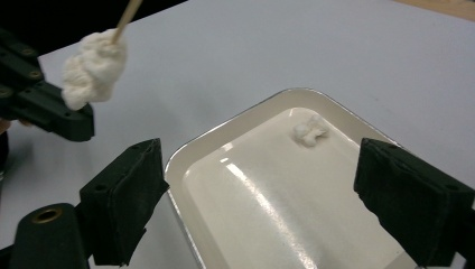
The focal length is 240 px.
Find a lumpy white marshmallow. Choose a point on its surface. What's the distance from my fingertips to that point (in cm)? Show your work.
Where the fingertips would meet: pixel (256, 153), depth ~ 11.2 cm
Lumpy white marshmallow: pixel (93, 70), depth ~ 11.4 cm
Ahead = object depth - fingertip depth = 11.4 - 11.2 = 0.2 cm
Right of the fingertips ~ -7.7 cm
Down from the fingertips ~ -3.9 cm
Distance = sqrt(ahead**2 + right**2 + down**2) = sqrt(0.2**2 + (-7.7)**2 + (-3.9)**2) = 8.6 cm
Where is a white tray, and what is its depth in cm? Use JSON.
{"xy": [272, 211], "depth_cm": 16.5}
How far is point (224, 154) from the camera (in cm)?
20.4
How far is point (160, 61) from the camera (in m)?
0.322
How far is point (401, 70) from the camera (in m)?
0.240
